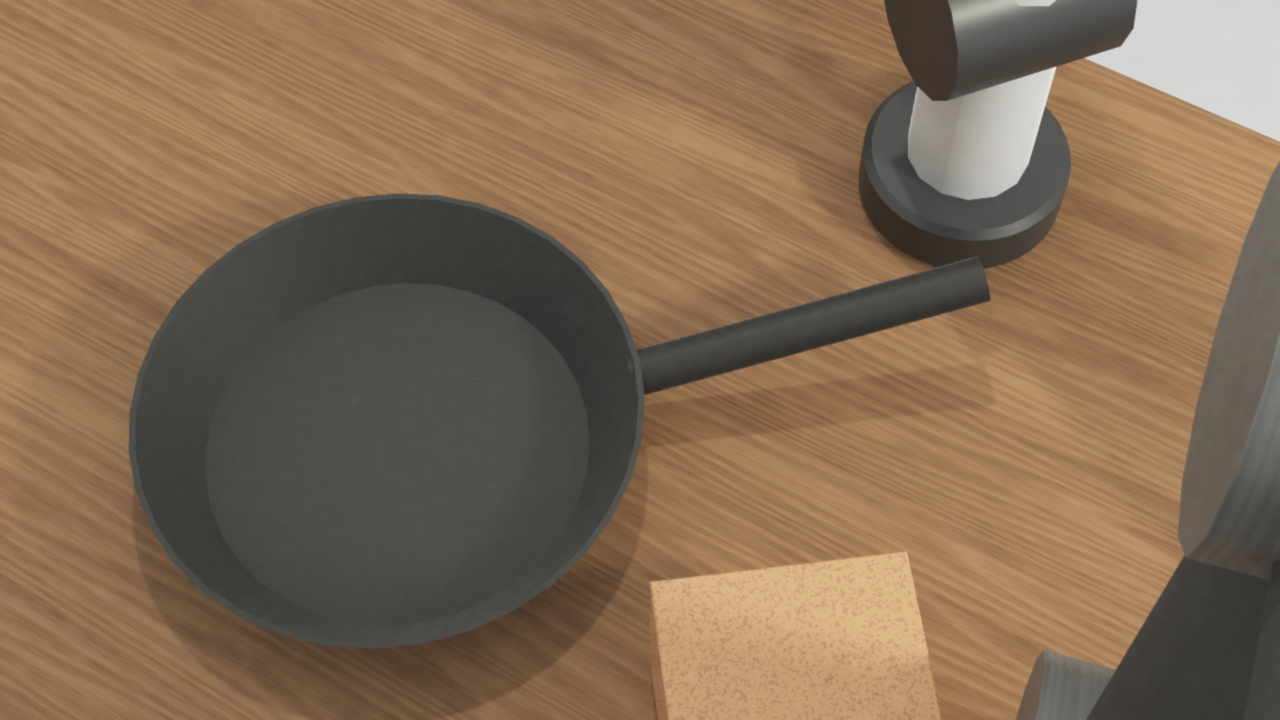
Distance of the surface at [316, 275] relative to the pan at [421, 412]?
Around 9.1 cm.
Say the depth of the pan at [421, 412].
Around 93.4 cm.
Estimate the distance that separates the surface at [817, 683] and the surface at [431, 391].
Around 27.1 cm.
